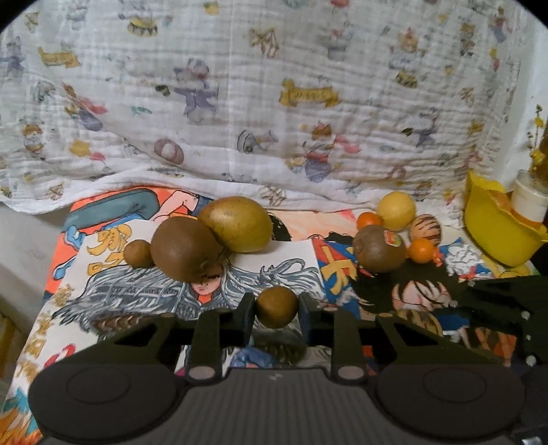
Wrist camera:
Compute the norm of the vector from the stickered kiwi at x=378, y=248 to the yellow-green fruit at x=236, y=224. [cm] 14.5
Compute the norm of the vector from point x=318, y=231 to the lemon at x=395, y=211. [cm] 11.6
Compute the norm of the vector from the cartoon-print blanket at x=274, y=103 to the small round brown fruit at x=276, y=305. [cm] 21.7
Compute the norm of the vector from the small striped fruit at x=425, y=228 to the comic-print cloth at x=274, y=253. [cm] 20.6
